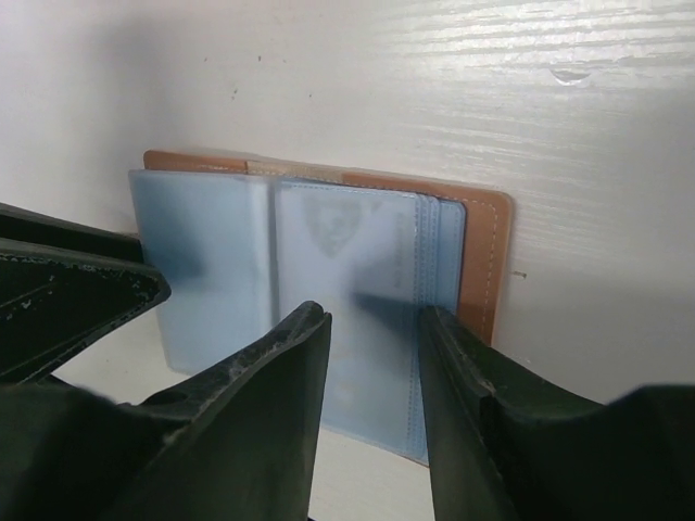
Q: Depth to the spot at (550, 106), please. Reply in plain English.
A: I'd say 123mm.
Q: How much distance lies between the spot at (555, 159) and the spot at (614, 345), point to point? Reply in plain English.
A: It comes to 56mm.
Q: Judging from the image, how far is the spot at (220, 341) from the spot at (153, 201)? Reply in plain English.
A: ~67mm
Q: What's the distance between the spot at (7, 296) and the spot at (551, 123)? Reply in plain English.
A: Roughly 176mm.
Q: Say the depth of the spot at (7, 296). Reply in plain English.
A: About 159mm.
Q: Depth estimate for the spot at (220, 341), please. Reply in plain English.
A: The depth is 212mm.
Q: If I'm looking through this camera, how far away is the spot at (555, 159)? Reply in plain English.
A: It's 125mm away.
